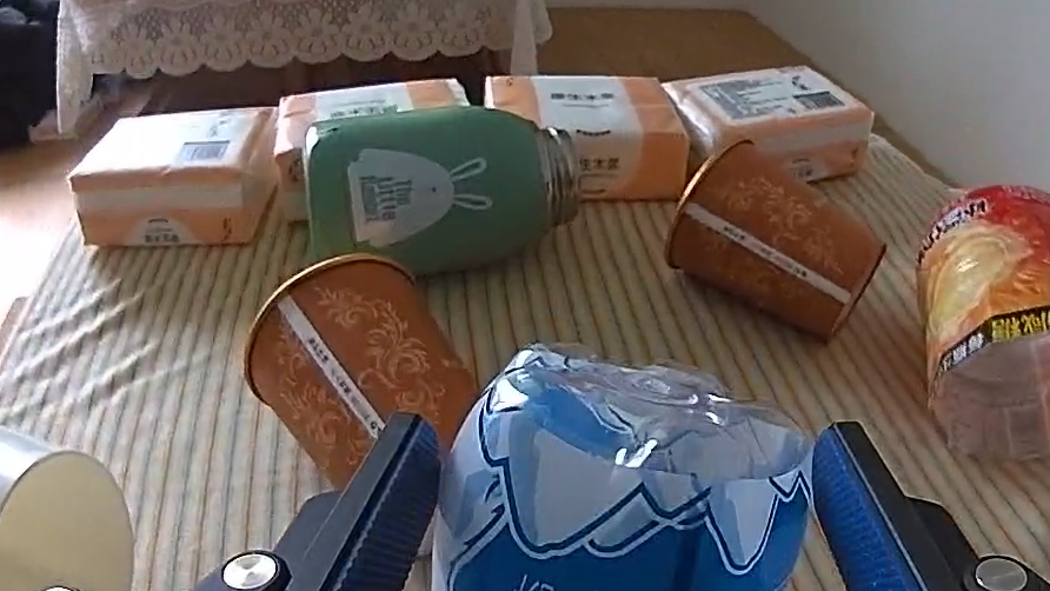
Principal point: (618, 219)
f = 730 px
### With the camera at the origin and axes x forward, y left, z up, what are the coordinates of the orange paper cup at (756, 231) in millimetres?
312, -55, 1

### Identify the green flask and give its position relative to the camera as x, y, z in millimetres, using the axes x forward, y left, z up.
298, 78, 19

